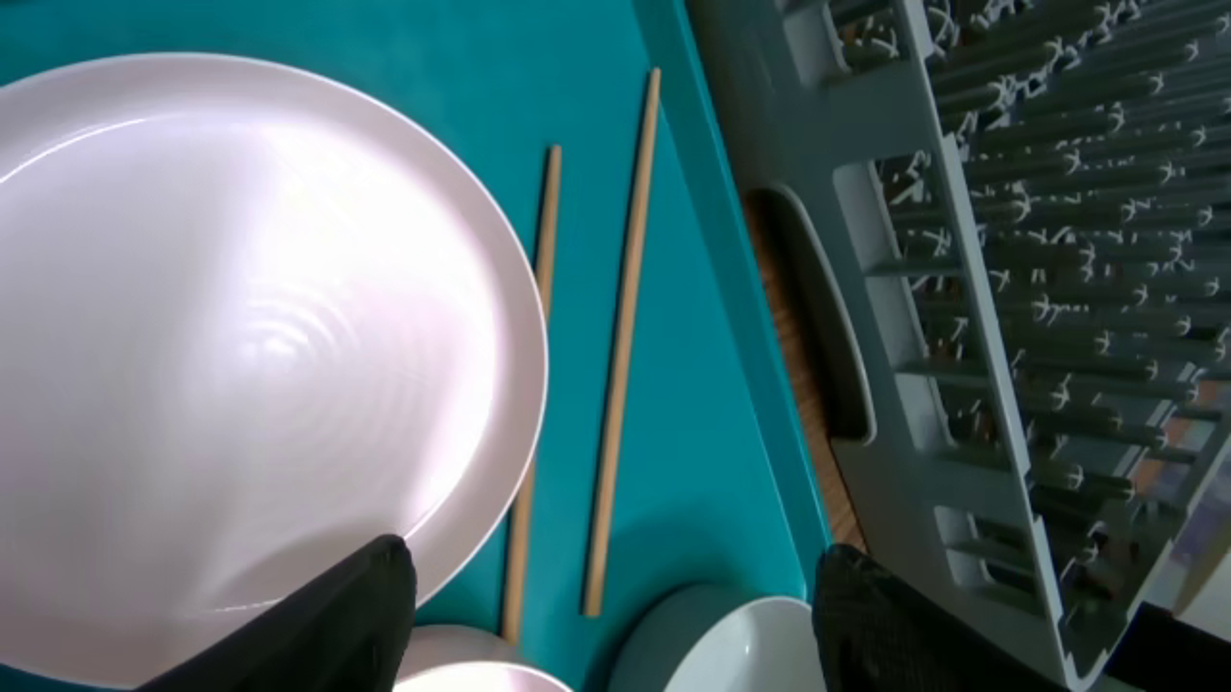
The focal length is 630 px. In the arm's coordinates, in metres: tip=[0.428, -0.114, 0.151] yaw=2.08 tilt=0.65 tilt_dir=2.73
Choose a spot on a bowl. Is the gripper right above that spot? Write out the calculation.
Bowl: at (703, 627)
Spot straight below the gripper: (395, 410)
Gap right in the image ≈ 0.119 m
Gap up in the image ≈ -0.100 m
Image right, in the arm's axes = (cos(yaw), sin(yaw)) = (cos(2.08), sin(2.08)) = (-0.487, 0.873)
Image up, in the arm's axes = (-sin(yaw), cos(yaw)) = (-0.873, -0.487)
Move = gap right × image right + gap up × image up = 0.119 × (-0.487, 0.873) + (-0.100) × (-0.873, -0.487) = (0.029, 0.153) m
New position = tip + move = (0.428, -0.114) + (0.029, 0.153) = (0.457, 0.039) m
Distance to move = √(0.029² + 0.153²) = 0.156 m
Lined up (within 0.02 m)? 0.156 ≥ 0.02, so no
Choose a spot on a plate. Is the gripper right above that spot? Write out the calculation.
Plate: at (276, 339)
Spot straight below the gripper: (395, 410)
Gap right in the image ≈ -0.037 m
Gap up in the image ≈ 0.026 m
Image right, in the arm's axes = (cos(yaw), sin(yaw)) = (cos(2.08), sin(2.08)) = (-0.487, 0.873)
Image up, in the arm's axes = (-sin(yaw), cos(yaw)) = (-0.873, -0.487)
Move = gap right × image right + gap up × image up = -0.037 × (-0.487, 0.873) + 0.026 × (-0.873, -0.487) = (-0.005, -0.045) m
New position = tip + move = (0.428, -0.114) + (-0.005, -0.045) = (0.423, -0.159) m
Distance to move = √((-0.005)² + (-0.045)²) = 0.045 m
Lined up (within 0.02 m)? 0.045 ≥ 0.02, so no
